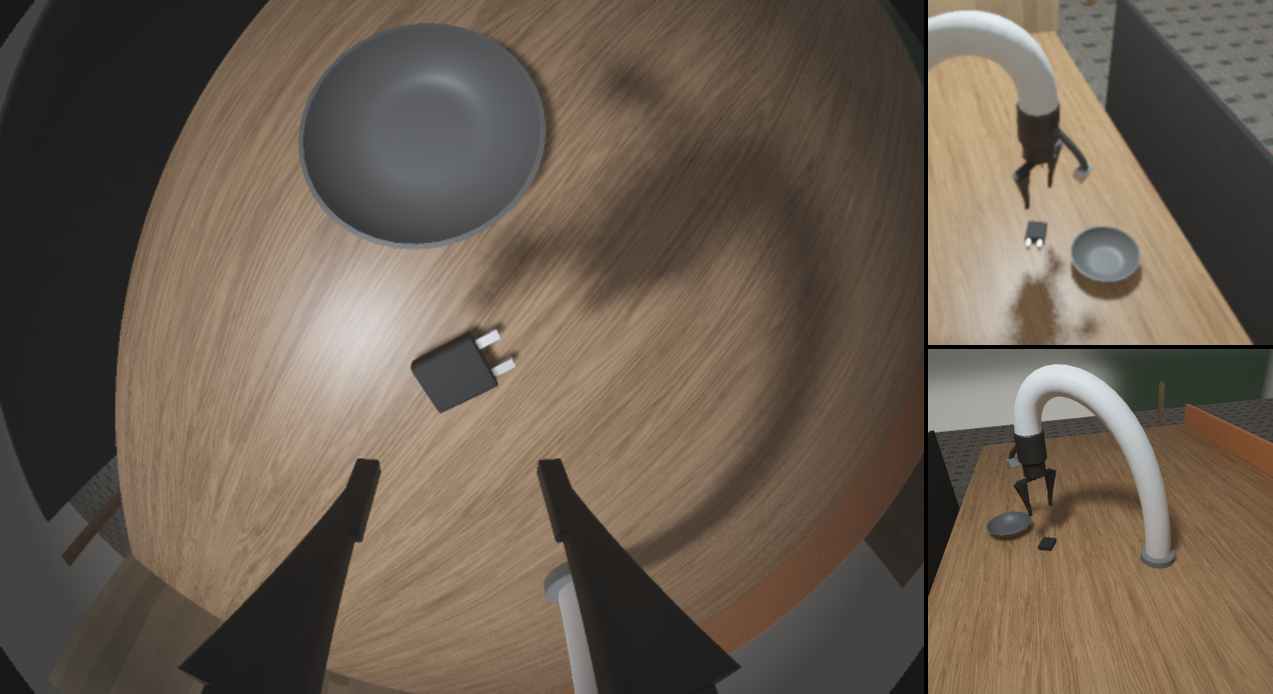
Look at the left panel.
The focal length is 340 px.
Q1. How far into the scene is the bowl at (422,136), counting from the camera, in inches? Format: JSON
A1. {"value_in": 6.9}

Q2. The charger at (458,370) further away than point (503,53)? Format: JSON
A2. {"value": true}

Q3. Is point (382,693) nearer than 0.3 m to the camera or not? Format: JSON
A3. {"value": false}

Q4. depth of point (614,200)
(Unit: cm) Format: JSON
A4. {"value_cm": 19.0}

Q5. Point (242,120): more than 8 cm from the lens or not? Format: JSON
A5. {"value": true}

